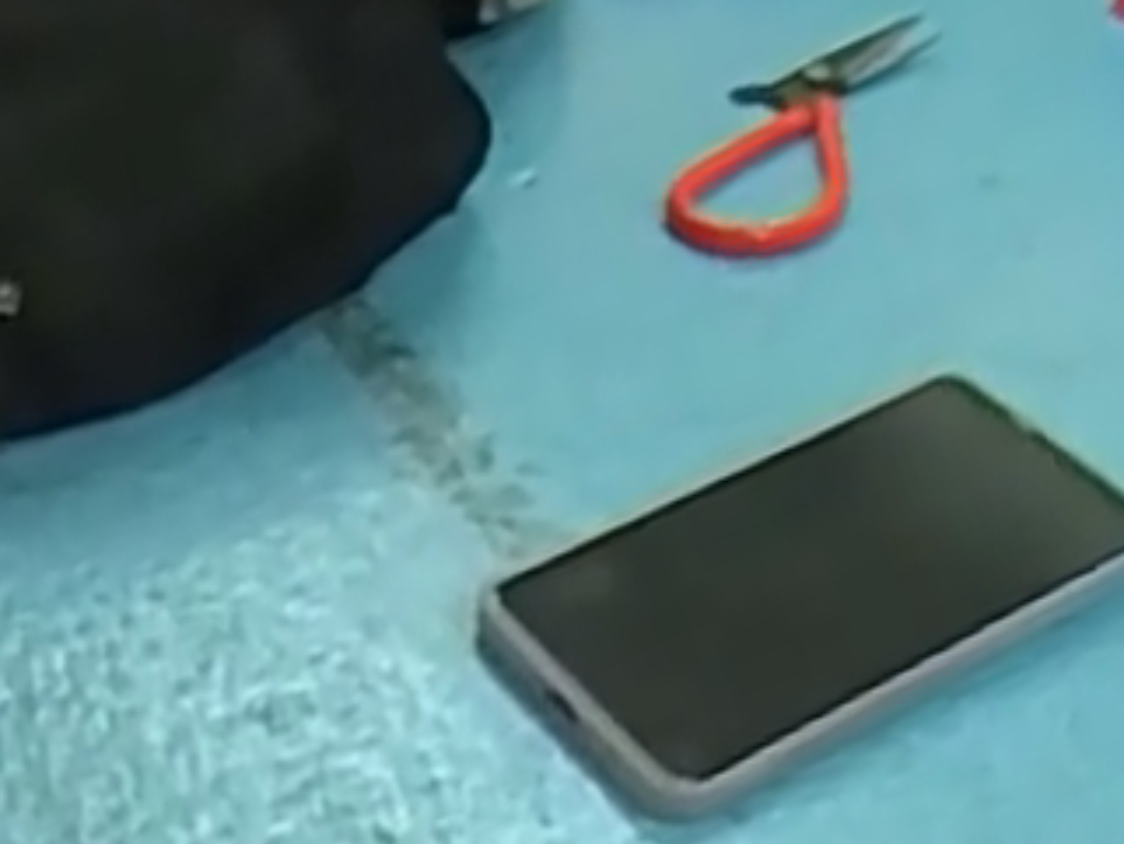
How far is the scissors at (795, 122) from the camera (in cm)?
74.5
